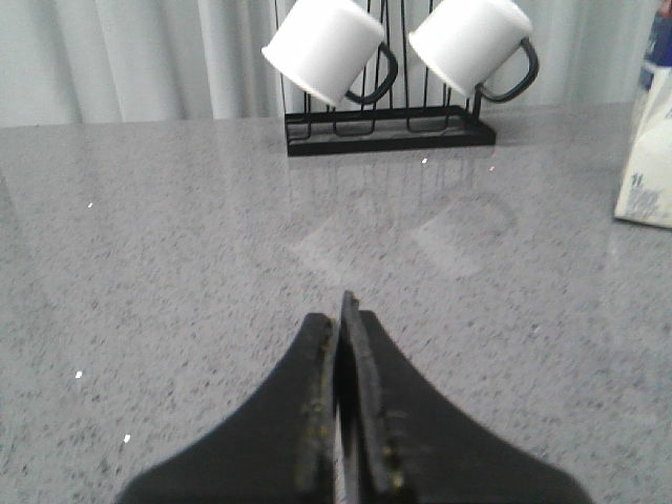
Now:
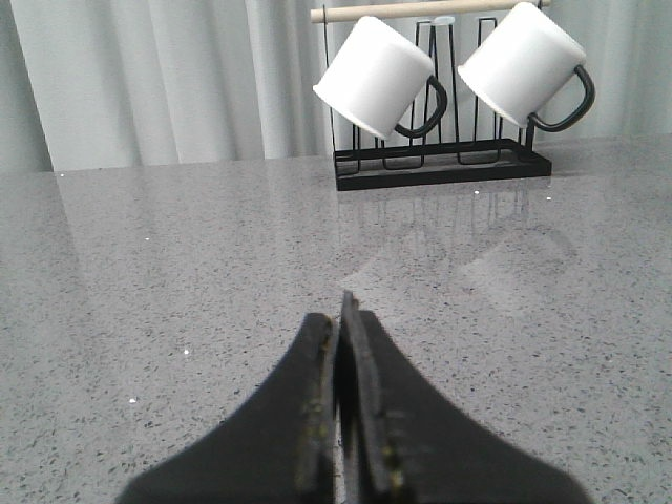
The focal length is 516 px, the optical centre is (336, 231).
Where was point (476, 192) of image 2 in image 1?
[424, 161]
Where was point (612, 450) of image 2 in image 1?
[532, 413]
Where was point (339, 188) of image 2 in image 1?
[290, 154]
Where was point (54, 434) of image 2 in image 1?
[1, 408]
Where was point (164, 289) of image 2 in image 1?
[109, 259]
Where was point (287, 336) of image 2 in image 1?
[235, 308]
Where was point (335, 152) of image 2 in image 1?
[286, 115]
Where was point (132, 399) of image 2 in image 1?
[79, 372]
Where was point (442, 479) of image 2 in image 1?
on the gripper
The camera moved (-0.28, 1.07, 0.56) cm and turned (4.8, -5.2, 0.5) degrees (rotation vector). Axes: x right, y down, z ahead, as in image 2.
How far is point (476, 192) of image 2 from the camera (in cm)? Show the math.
Match in image 1: (424, 161)
Lens distortion: small
Without the rotation = (424, 161) rotated by (-4.8, 5.2, -0.5) degrees = (472, 203)
Disparity in y = 203 − 192 = 11 px
Pixels from centre = 203 − 231 = -28 px
Depth = (focal length × move down − pixels from centre × move ahead) / disparity = (516 × 1.07 − (-28) × 0.56) / 11 = (552.12 − (-15.68)) / 11 = 567.8 / 11 = 51.6 cm
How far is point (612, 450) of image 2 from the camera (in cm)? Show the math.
Match in image 1: (532, 413)
Lens distortion: small
Without the rotation = (532, 413) rotated by (-4.8, 5.2, -0.5) degrees = (598, 470)
Disparity in y = 470 − 450 = 20 px
Pixels from centre = 470 − 231 = 239 px
Depth = (focal length × move down − pixels from centre × move ahead) / disparity = (516 × 1.07 − 239 × 0.56) / 20 = (552.12 − 133.84) / 20 = 418.28 / 20 = 20.9 cm
